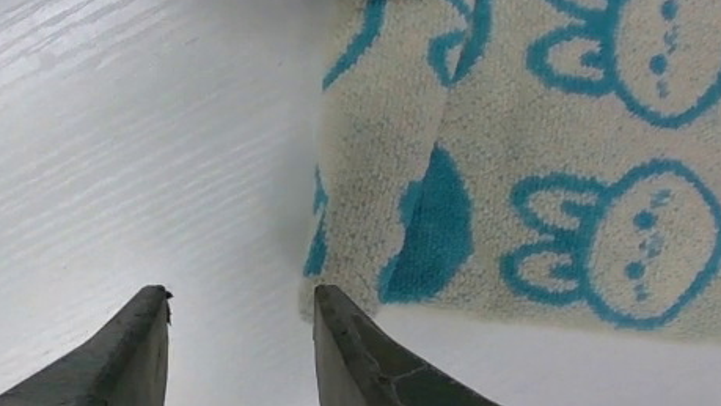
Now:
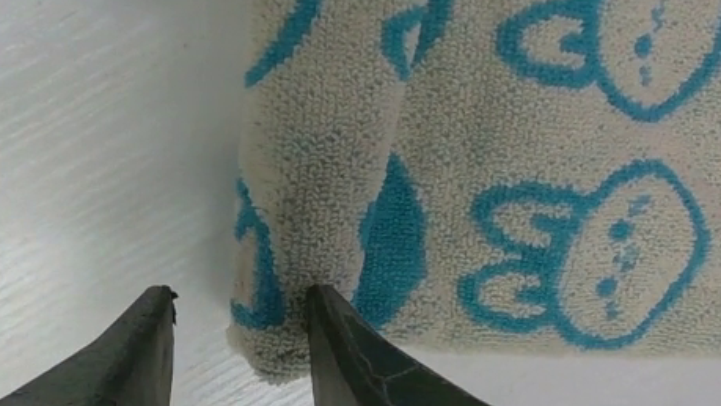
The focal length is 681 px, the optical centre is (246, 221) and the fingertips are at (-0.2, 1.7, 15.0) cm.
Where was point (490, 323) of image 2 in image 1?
[529, 295]
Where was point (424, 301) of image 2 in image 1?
[472, 273]
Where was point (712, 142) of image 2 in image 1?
out of view
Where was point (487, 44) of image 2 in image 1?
[519, 61]
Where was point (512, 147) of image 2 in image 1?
[543, 143]
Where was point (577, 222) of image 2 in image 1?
[602, 209]
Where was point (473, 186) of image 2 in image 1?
[511, 177]
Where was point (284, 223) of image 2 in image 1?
[338, 190]
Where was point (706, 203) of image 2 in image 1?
out of view
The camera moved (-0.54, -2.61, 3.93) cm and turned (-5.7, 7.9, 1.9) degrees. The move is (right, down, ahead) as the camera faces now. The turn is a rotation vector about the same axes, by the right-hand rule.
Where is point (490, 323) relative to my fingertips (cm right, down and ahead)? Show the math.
Match in image 1: (529, 295)
Lens distortion: small
Without the rotation = (529, 295) rotated by (5.7, -7.9, -1.9) degrees = (424, 218)
Parallax in y = 218 - 323 = -105 px
Pixels from centre = 218 - 221 = -3 px
Depth = (focal length * move down - pixels from centre * move ahead) / parallax = (681 * (-2.61) - (-3) * 3.93) / (-105) = (-1777.41 - (-11.79)) / (-105) = -1765.62 / (-105) = 16.8 cm
Right of the camera = (x - centre x) * depth / focal length = (490 - 246) * 16.8 / 681 = 6.0 cm
Down from the camera = (y - centre y) * depth / focal length = (323 - 221) * 16.8 / 681 = 2.5 cm
Offset = (right, down, depth) - fingertips = (6.0, 2.5, 16.8) - (-0.2, 1.7, 15.0) = (6.2, 0.8, 1.8) cm
Would the fingertips close on that exact spot? no
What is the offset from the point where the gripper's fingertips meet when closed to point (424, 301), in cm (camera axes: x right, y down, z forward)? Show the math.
Match in image 1: (472, 273)
Lens distortion: small
Without the rotation = (472, 273) rotated by (5.7, -7.9, -1.9) degrees = (372, 199)
Parallax in y = 199 - 301 = -102 px
Pixels from centre = 199 - 221 = -22 px
Depth = (focal length * move down - pixels from centre * move ahead) / parallax = (681 * (-2.61) - (-22) * 3.93) / (-102) = (-1777.41 - (-86.46)) / (-102) = -1690.95 / (-102) = 16.6 cm
Right of the camera = (x - centre x) * depth / focal length = (424 - 246) * 16.6 / 681 = 4.3 cm
Down from the camera = (y - centre y) * depth / focal length = (301 - 221) * 16.6 / 681 = 2.0 cm
Offset = (right, down, depth) - fingertips = (4.3, 2.0, 16.6) - (-0.2, 1.7, 15.0) = (4.5, 0.3, 1.6) cm
Would the fingertips close on that exact spot? maybe
